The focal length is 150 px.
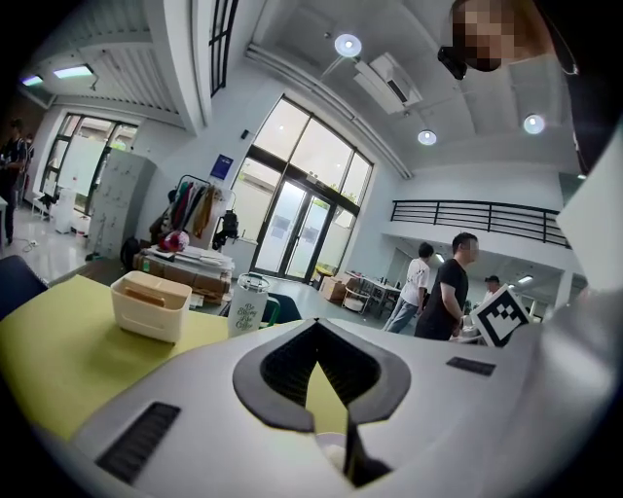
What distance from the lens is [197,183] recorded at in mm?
2007

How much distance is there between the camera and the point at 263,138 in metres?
2.871

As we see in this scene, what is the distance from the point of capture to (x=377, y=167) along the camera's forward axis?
4.358 metres

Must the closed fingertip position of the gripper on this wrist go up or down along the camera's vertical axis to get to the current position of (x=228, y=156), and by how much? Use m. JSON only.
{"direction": "up", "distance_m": 1.835}

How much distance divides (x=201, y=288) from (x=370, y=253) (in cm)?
453.7

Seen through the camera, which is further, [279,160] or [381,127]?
[381,127]

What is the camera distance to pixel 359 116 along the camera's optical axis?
3.069m

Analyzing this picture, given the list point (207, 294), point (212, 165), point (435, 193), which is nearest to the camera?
point (207, 294)

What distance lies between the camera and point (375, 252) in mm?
4798

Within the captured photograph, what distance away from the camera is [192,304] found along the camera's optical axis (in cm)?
139.7

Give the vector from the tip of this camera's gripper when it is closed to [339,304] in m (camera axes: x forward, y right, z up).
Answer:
(3.202, 0.588, -1.300)

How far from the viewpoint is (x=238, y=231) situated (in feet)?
9.879

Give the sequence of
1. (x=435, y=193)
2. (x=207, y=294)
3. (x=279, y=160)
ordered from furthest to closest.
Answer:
(x=435, y=193) > (x=279, y=160) > (x=207, y=294)

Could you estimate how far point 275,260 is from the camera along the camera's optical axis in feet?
11.664

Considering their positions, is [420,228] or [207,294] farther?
[420,228]

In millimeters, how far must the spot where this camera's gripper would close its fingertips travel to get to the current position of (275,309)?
336

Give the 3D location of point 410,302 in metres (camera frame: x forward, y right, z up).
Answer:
(1.845, 1.392, -0.790)

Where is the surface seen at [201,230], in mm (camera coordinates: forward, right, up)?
(2086, -1840, 288)

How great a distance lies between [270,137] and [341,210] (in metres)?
2.707

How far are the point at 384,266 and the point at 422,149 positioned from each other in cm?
462.1

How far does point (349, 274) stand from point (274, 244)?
7.276 ft

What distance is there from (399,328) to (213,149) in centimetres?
445.6

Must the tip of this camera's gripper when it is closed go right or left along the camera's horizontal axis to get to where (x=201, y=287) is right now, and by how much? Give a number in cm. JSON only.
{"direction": "left", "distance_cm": 139.7}

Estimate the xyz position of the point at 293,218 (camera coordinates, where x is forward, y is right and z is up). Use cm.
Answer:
(361.3, -50.6, 72.7)

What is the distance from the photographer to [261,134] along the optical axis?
282.8cm

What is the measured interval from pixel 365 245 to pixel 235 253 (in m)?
3.670

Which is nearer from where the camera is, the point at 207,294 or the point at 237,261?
the point at 207,294
